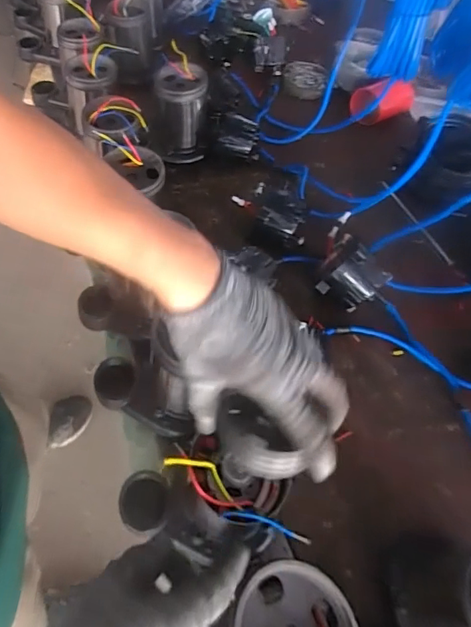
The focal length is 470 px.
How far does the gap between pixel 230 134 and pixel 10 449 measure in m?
0.57

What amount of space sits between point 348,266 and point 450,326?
0.20 metres

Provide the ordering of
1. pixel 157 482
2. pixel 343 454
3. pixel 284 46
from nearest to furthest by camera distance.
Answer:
pixel 157 482
pixel 343 454
pixel 284 46

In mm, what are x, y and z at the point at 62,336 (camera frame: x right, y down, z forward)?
(-534, 60, 1418)

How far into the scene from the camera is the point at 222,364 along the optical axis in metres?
0.36

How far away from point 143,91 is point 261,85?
26.6 cm

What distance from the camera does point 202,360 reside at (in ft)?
1.21

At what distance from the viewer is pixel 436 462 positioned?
655mm

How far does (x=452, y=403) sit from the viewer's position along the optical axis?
69.3 cm

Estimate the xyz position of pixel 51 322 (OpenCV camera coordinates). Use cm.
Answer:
(-57.3, 2.0, 141.7)

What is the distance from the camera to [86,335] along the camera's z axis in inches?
56.24

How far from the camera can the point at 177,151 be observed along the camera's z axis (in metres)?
0.79

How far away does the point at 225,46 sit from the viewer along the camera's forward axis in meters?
0.94

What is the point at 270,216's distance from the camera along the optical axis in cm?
69.4

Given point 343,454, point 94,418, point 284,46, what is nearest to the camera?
point 343,454

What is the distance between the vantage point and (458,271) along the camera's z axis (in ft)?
2.59

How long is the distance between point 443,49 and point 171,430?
57.4 centimetres

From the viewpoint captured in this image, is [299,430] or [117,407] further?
[117,407]

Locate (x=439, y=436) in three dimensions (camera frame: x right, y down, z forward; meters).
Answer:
(0.242, 0.137, 0.670)

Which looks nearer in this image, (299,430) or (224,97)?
(299,430)

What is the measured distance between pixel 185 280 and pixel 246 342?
6.1cm

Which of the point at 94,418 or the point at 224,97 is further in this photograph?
the point at 94,418

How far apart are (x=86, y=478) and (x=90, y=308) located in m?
0.87
